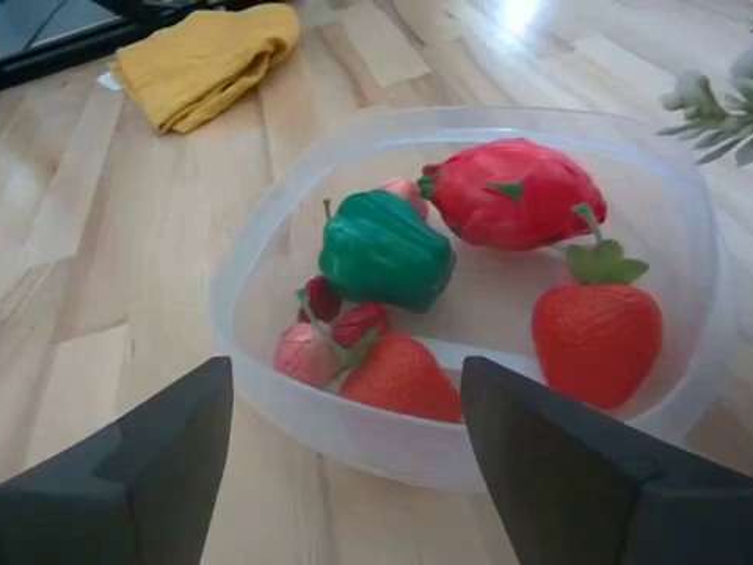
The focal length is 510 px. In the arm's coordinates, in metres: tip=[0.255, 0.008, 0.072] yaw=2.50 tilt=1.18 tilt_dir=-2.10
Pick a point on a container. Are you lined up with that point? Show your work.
Container: at (413, 449)
Going straight down, the gripper lands at: (412, 530)
Error right in the picture ~ 0.006 m
Error up in the picture ~ 0.007 m
Picture right, in the arm's axes = (cos(yaw), sin(yaw)) = (cos(2.50), sin(2.50)) = (-0.801, 0.598)
Picture up, in the arm's axes = (-sin(yaw), cos(yaw)) = (-0.598, -0.801)
Move = error right * picture right + error up * picture up = 0.006 * (-0.801, 0.598) + 0.007 * (-0.598, -0.801) = (-0.009, -0.002) m
Goal = tip + move = (0.255, 0.008) + (-0.009, -0.002) = (0.246, 0.006) m
Length of the move = sqrt((-0.009)**2 + (-0.002)**2) = 0.009 m
Lined up (within 0.02 m)? 0.009 < 0.02, so yes
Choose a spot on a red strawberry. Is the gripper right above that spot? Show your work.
Red strawberry: at (364, 319)
Going straight down, the gripper lands at: (412, 530)
Error right in the picture ~ -0.005 m
Error up in the picture ~ 0.067 m
Picture right, in the arm's axes = (cos(yaw), sin(yaw)) = (cos(2.50), sin(2.50)) = (-0.801, 0.598)
Picture up, in the arm's axes = (-sin(yaw), cos(yaw)) = (-0.598, -0.801)
Move = error right * picture right + error up * picture up = -0.005 * (-0.801, 0.598) + 0.067 * (-0.598, -0.801) = (-0.036, -0.057) m
Goal = tip + move = (0.255, 0.008) + (-0.036, -0.057) = (0.219, -0.049) m
Length of the move = sqrt((-0.036)**2 + (-0.057)**2) = 0.067 m
Lined up (within 0.02 m)? 0.067 >= 0.02, so no
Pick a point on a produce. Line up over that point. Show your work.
Produce: at (385, 259)
Going straight down, the gripper lands at: (412, 530)
Error right in the picture ~ 0.007 m (measured in the arm's xy plane; from this camera angle, the point appears left of the landing spot)
Error up in the picture ~ 0.085 m
Picture right, in the arm's axes = (cos(yaw), sin(yaw)) = (cos(2.50), sin(2.50)) = (-0.801, 0.598)
Picture up, in the arm's axes = (-sin(yaw), cos(yaw)) = (-0.598, -0.801)
Move = error right * picture right + error up * picture up = 0.007 * (-0.801, 0.598) + 0.085 * (-0.598, -0.801) = (-0.056, -0.064) m
Goal = tip + move = (0.255, 0.008) + (-0.056, -0.064) = (0.199, -0.056) m
Length of the move = sqrt((-0.056)**2 + (-0.064)**2) = 0.085 m
Already lined up (within 0.02 m)? 0.085 >= 0.02, so no
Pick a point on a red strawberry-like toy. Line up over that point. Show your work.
Red strawberry-like toy: at (504, 190)
Going straight down, the gripper lands at: (412, 530)
Error right in the picture ~ 0.058 m
Error up in the picture ~ 0.111 m
Picture right, in the arm's axes = (cos(yaw), sin(yaw)) = (cos(2.50), sin(2.50)) = (-0.801, 0.598)
Picture up, in the arm's axes = (-sin(yaw), cos(yaw)) = (-0.598, -0.801)
Move = error right * picture right + error up * picture up = 0.058 * (-0.801, 0.598) + 0.111 * (-0.598, -0.801) = (-0.113, -0.054) m
Goal = tip + move = (0.255, 0.008) + (-0.113, -0.054) = (0.142, -0.046) m
Length of the move = sqrt((-0.113)**2 + (-0.054)**2) = 0.125 m
Already lined up (within 0.02 m)? 0.125 >= 0.02, so no
